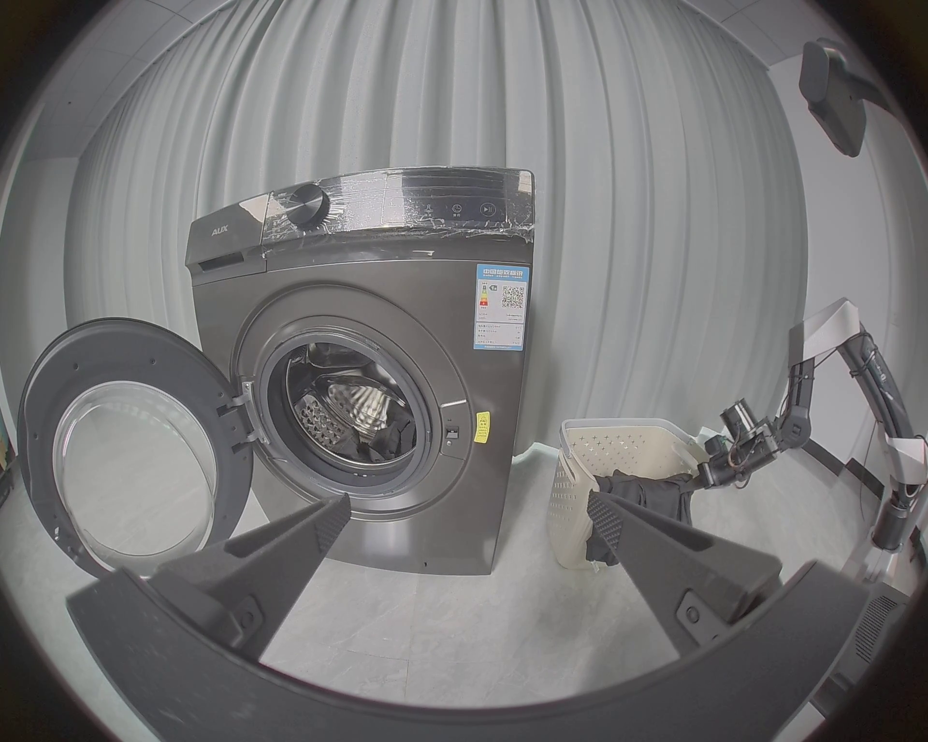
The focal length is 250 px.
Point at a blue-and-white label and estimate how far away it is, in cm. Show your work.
Position in the image: (500, 302)
Endpoints: (499, 349), (503, 265)
Span in the image = sqrt((503 - 499)^2 + (349 - 265)^2) = 84 px
Physical span: about 11.0 cm
Distance from the camera = focal length * physical span / span in the image = 250 * 11.0 / 84 = 32.7 cm
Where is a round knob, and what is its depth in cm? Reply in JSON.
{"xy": [311, 209], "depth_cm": 25.7}
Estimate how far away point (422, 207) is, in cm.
26.9
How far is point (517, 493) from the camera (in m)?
0.834
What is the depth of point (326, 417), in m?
0.530
